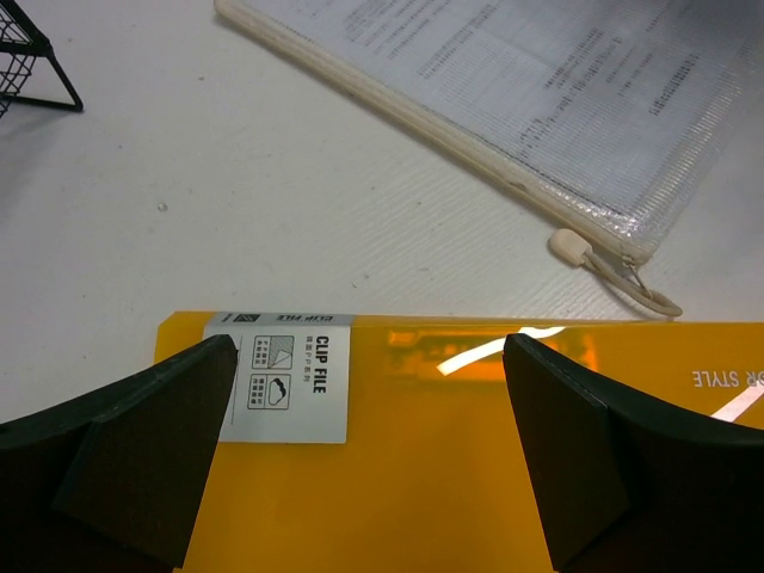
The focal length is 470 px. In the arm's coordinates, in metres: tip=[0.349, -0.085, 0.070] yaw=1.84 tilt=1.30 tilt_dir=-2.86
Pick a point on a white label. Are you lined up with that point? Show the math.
White label: at (293, 370)
Where the gripper would land if lowered straight down: (381, 389)
Error right in the picture ≈ -0.039 m
Error up in the picture ≈ 0.009 m
Picture right, in the arm's axes = (cos(yaw), sin(yaw)) = (cos(1.84), sin(1.84)) = (-0.266, 0.964)
Picture up, in the arm's axes = (-sin(yaw), cos(yaw)) = (-0.964, -0.266)
Move = error right · picture right + error up · picture up = -0.039 · (-0.266, 0.964) + 0.009 · (-0.964, -0.266) = (0.002, -0.040) m
Target = tip + move = (0.349, -0.085) + (0.002, -0.040) = (0.351, -0.125) m
Length of the move = √(0.002² + (-0.040)²) = 0.040 m
Lined up (within 0.02 m)? 0.040 ≥ 0.02, so no
